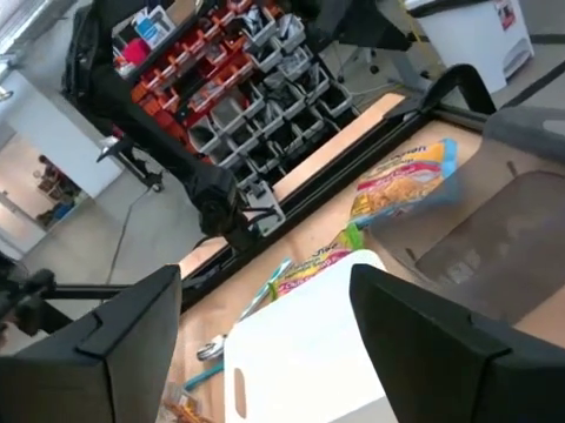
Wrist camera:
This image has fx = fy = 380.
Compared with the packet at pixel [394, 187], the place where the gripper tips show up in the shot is lower.
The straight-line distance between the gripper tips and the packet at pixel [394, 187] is 0.41 meters.
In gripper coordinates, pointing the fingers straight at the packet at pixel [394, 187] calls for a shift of 0.19 meters right and 0.08 meters down.
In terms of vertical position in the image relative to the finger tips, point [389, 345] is further down.
